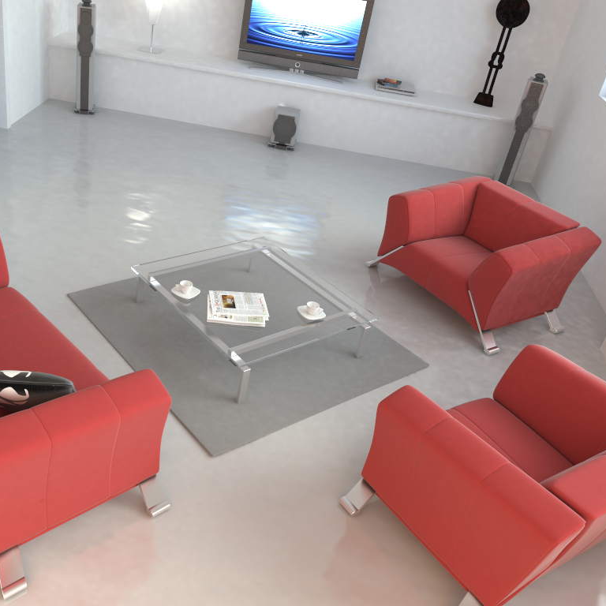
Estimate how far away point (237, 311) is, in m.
4.18
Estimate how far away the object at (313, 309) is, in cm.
424.4
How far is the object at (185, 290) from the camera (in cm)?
426.7
